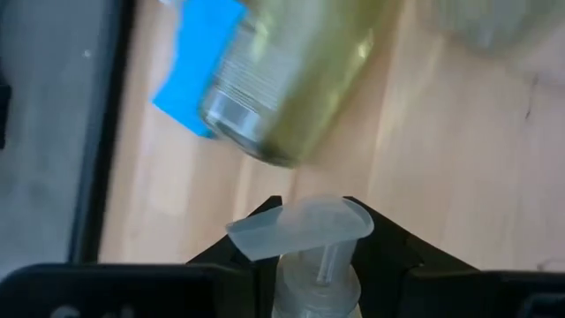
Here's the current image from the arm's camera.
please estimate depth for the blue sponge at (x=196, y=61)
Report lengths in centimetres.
22.5 centimetres
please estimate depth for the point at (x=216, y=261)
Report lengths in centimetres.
6.0 centimetres
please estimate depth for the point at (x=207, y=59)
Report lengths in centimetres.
22.1 centimetres
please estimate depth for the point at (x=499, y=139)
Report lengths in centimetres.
15.7 centimetres
